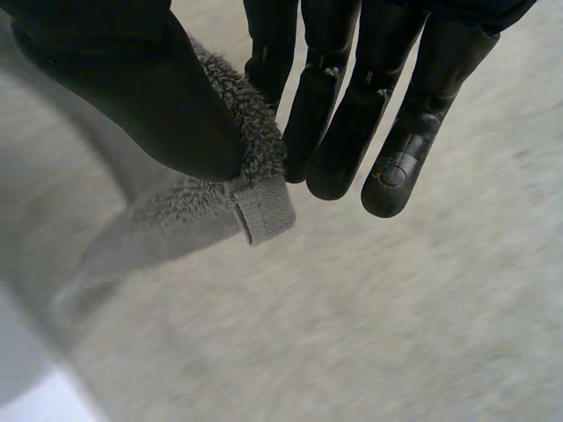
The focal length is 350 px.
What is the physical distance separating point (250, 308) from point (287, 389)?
0.469 ft

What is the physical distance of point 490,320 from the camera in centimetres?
58.8

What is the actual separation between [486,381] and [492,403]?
0.119 feet

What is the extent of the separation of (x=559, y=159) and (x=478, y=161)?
0.152 meters

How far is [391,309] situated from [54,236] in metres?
0.572

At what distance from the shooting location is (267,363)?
22.19 inches

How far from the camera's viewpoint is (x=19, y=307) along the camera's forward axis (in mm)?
547

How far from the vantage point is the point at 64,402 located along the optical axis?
0.500 meters

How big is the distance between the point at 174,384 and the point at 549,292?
2.148ft

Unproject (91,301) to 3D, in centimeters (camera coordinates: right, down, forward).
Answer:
(-30.3, 15.1, 55.9)

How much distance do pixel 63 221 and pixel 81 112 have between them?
188mm

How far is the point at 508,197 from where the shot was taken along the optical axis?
611 mm

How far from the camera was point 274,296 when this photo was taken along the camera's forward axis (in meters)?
0.576

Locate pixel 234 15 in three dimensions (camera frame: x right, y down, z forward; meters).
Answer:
(-0.080, -0.349, 0.623)

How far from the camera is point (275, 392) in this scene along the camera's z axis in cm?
55.9

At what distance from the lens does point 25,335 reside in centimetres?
51.9

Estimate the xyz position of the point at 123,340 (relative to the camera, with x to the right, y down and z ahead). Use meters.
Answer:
(-0.250, 0.214, 0.556)

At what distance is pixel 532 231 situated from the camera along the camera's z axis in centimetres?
60.6
